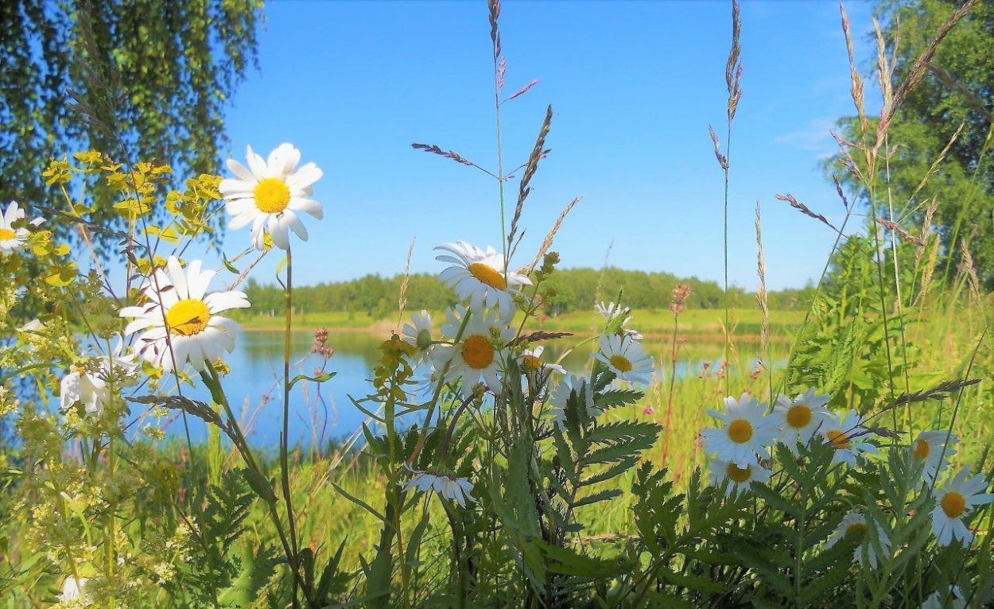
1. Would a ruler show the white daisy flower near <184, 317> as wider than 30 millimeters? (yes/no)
yes
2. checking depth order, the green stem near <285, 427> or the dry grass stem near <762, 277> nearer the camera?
The green stem is closer to the camera.
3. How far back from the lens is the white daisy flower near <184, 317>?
Roughly 39.3 centimeters.
